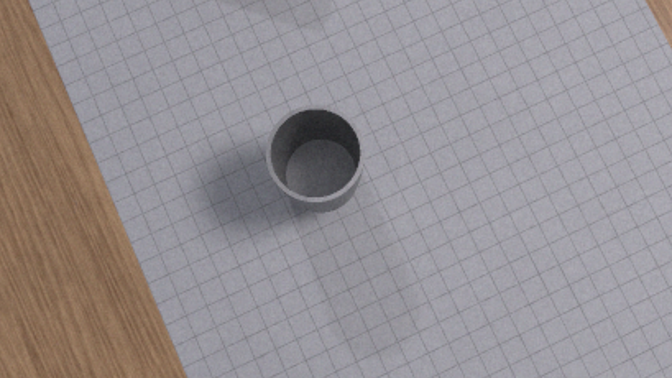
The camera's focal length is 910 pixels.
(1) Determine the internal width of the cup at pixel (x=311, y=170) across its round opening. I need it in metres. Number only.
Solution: 0.053
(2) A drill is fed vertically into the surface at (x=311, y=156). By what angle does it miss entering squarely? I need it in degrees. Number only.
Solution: 0
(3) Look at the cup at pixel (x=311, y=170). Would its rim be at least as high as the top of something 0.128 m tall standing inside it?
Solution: No.
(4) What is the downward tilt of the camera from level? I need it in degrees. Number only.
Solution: 82
